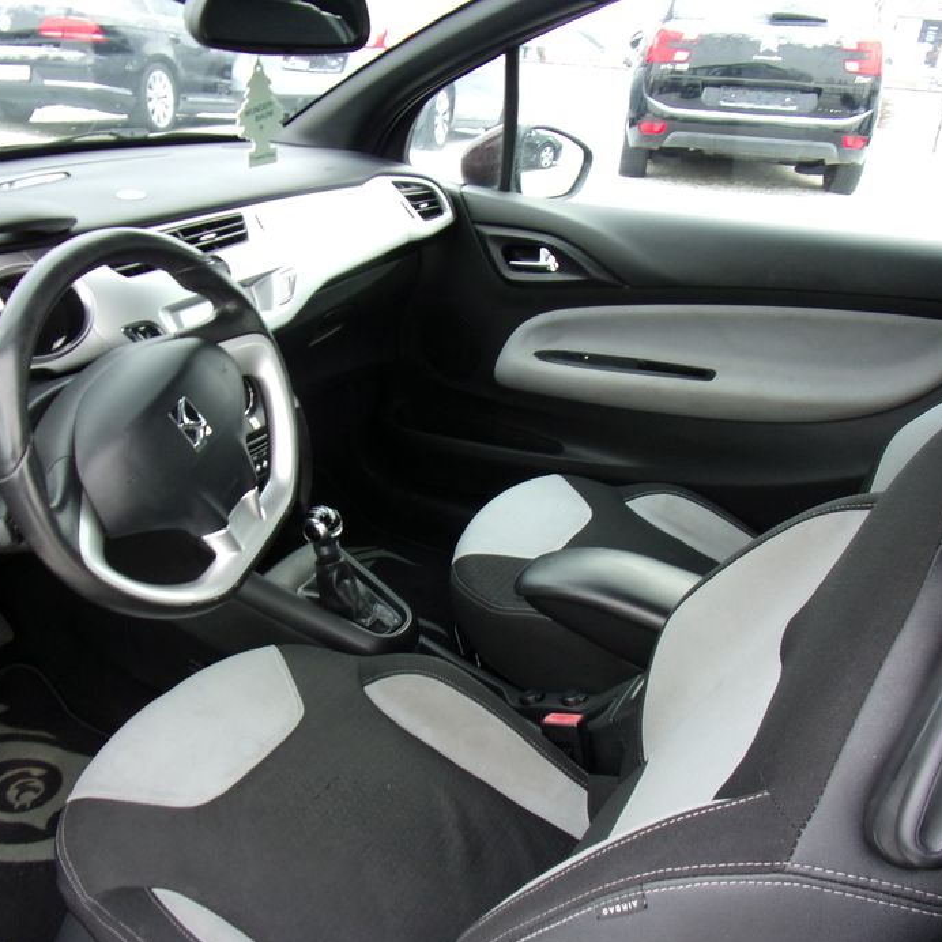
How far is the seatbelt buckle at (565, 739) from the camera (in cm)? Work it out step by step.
Edges: (580, 713), (580, 765)
True size: about 6.2 cm
Size in the image = 765 - 713 = 52 px
Focal length: about 970 px
Distance from the camera = focal length * true size / size in the image = 970 * 6.2 / 52 = 115.7 cm
